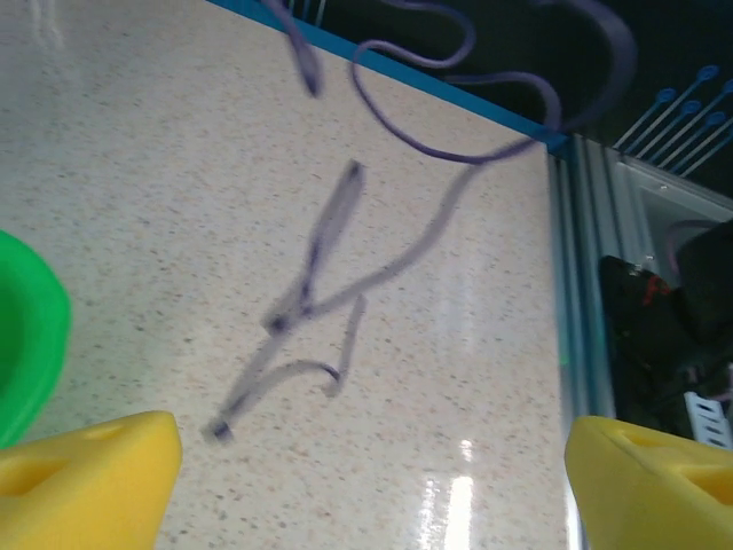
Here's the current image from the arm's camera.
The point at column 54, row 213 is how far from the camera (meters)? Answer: 0.315
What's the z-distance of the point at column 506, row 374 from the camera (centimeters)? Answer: 36.0
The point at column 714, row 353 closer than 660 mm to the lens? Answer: yes
